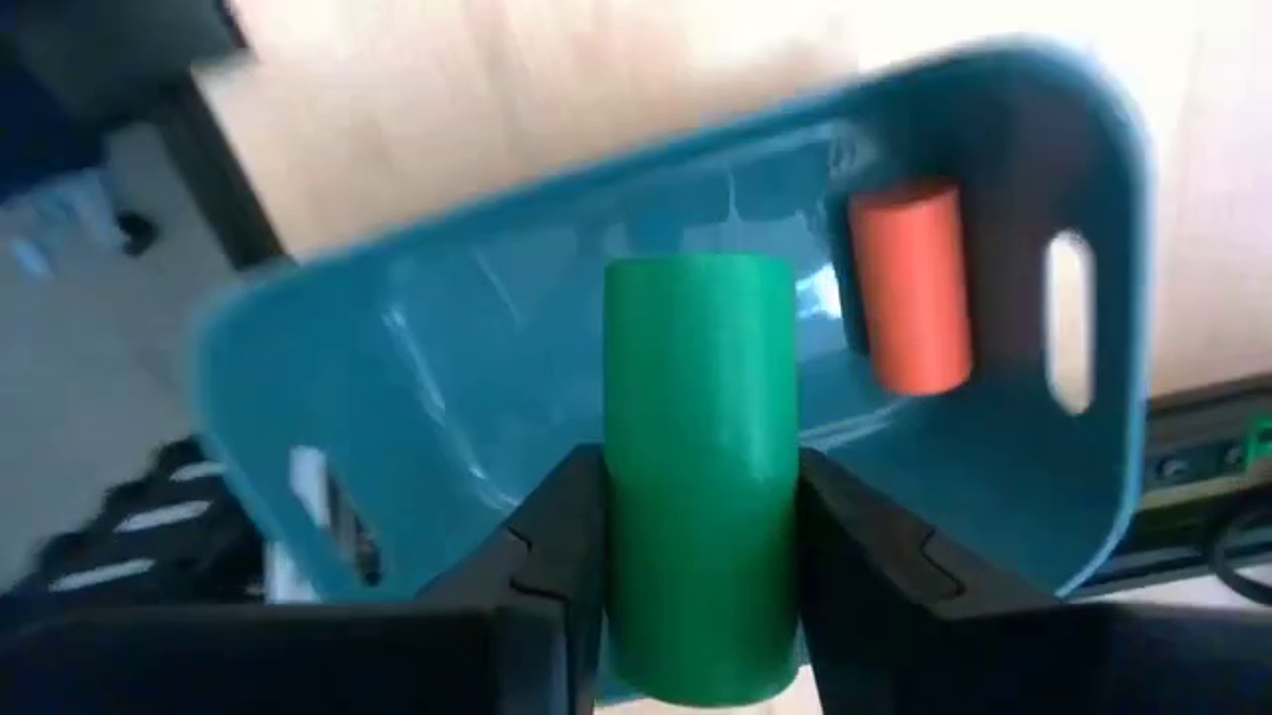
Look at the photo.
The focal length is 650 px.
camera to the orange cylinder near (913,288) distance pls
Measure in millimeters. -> Looks like 201 mm.
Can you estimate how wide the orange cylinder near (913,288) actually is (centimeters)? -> 3.2 cm wide.
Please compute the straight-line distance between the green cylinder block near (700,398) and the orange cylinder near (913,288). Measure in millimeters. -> Looks like 145 mm.
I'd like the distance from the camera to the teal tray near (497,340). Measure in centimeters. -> The camera is 22.8 cm from the teal tray near (497,340).
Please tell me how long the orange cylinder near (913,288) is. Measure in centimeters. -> Best guess, 6.9 cm.
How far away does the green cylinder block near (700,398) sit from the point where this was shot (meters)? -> Depth: 0.082 m.
